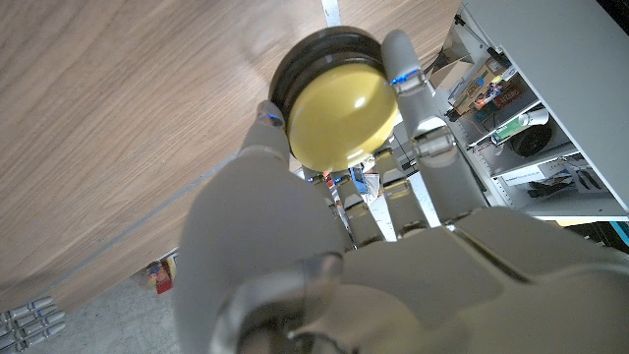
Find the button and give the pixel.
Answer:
(339, 110)

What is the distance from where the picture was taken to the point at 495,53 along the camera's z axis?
1215 millimetres

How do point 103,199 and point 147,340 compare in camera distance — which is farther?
point 147,340

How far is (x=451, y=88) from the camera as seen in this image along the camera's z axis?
1672 millimetres

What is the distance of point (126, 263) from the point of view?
2.223 ft

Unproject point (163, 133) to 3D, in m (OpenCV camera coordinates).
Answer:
(-0.211, -0.070, 0.303)

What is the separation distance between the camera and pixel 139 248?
623 millimetres

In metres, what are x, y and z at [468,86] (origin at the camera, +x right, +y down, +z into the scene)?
(1.042, -0.638, 1.486)

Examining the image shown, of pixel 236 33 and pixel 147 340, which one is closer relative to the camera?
pixel 236 33

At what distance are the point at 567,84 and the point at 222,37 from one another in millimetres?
1557

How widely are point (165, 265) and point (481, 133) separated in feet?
8.158

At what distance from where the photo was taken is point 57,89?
20.0cm

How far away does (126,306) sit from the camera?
102.7 cm

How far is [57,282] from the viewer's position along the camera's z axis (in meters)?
0.559

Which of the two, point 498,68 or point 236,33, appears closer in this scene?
point 236,33

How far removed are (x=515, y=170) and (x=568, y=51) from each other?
885mm

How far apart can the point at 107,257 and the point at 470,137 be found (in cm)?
245.3

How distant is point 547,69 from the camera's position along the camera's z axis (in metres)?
1.069
